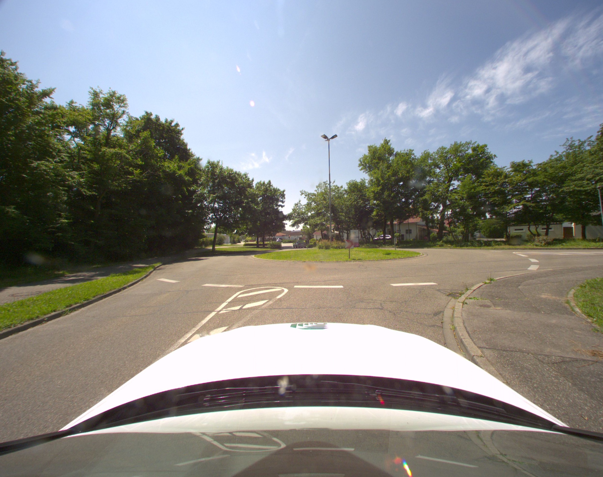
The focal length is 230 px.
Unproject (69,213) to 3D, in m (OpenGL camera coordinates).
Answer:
(-15.23, 1.49, -14.54)

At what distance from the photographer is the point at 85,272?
11226 mm

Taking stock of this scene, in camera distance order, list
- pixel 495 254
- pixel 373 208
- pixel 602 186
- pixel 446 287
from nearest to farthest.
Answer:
1. pixel 446 287
2. pixel 495 254
3. pixel 602 186
4. pixel 373 208

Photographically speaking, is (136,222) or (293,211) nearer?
(136,222)

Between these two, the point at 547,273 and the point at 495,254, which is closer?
the point at 547,273

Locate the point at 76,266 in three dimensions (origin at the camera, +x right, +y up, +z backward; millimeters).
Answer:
(-13241, -1652, -13059)

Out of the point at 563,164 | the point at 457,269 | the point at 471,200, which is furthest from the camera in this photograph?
the point at 471,200

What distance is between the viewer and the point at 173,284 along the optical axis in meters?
7.94

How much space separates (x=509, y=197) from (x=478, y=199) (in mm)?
3248

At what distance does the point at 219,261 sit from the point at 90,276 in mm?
6440

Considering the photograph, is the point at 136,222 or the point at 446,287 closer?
the point at 446,287

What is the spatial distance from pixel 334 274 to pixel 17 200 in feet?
52.7

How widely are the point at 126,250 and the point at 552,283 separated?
21461 millimetres

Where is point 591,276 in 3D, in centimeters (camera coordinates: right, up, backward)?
(820, -110, -648)

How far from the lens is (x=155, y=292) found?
6.84 metres

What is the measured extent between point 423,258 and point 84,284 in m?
15.8

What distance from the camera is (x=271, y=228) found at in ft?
144

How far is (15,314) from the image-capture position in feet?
15.0

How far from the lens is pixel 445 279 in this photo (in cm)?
766

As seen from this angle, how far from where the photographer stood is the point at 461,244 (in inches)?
943

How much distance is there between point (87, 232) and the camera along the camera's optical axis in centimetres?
1437

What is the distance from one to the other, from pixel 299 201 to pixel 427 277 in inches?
1487

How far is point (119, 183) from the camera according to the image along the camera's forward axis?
1609 centimetres
